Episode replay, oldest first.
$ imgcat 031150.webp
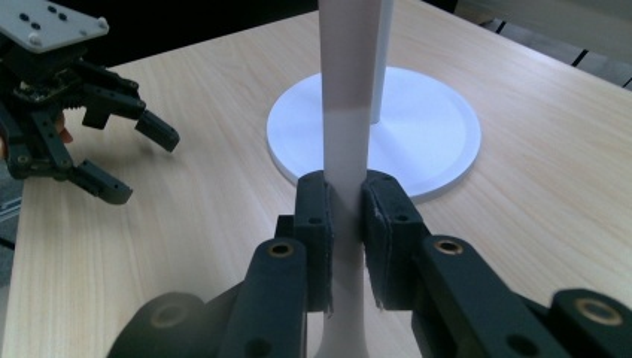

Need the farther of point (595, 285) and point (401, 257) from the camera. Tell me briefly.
Probably point (595, 285).
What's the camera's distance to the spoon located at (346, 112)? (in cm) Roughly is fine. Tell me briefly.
9 cm.
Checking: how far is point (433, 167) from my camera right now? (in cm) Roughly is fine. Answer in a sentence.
Its depth is about 28 cm.
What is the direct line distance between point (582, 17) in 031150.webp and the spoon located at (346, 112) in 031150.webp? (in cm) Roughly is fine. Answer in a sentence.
It's about 159 cm.
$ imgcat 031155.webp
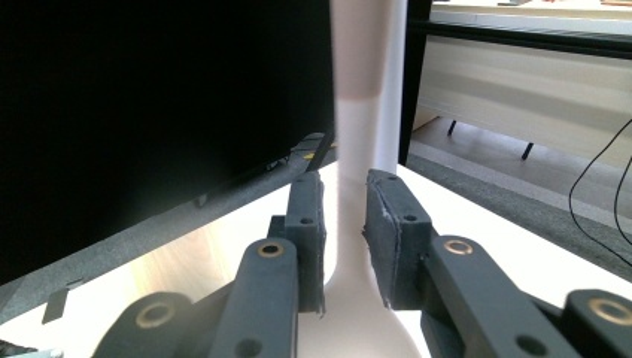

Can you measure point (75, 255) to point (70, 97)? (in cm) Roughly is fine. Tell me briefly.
Approximately 89 cm.
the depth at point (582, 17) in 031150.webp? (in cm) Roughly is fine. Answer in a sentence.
Point (582, 17) in 031150.webp sits about 120 cm away.
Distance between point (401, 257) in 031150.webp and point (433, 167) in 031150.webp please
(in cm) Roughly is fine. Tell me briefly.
22 cm
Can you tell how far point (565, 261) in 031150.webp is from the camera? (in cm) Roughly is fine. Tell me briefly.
Roughly 23 cm from the viewpoint.
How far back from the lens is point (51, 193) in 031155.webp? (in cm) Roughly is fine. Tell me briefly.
Around 98 cm.
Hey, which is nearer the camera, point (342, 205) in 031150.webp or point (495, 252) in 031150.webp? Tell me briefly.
Point (342, 205) in 031150.webp, by the look of it.
